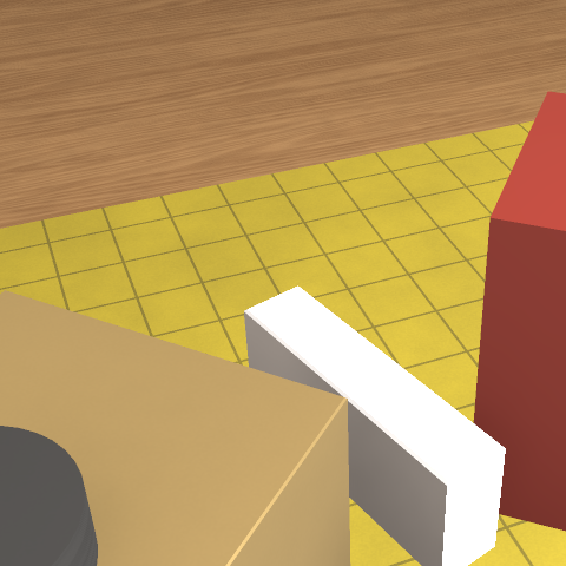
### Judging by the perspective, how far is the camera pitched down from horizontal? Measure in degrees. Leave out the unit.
36

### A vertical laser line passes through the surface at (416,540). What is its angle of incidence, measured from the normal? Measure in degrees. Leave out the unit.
90

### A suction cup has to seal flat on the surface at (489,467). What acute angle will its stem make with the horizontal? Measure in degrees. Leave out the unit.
0

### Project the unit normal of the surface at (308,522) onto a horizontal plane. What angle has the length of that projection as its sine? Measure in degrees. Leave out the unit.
90

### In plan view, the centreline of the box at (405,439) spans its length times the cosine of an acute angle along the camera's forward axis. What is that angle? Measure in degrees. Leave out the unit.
33

